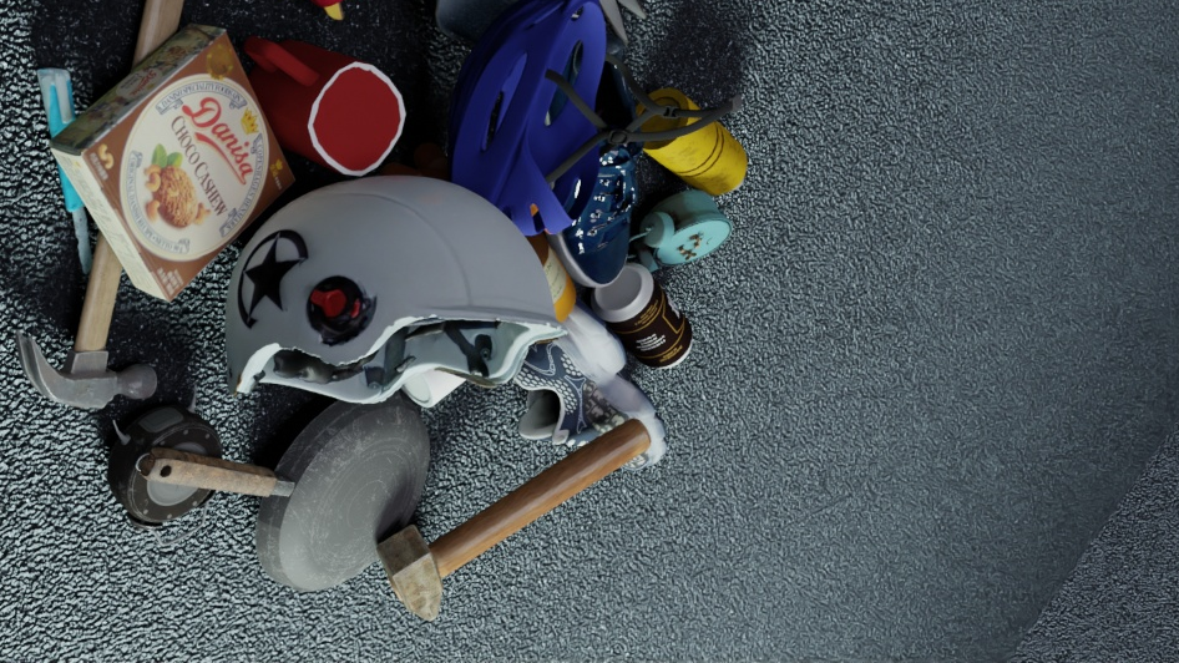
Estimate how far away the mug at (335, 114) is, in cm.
86.7
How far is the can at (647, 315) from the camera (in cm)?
123.5
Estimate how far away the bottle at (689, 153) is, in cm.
121.3
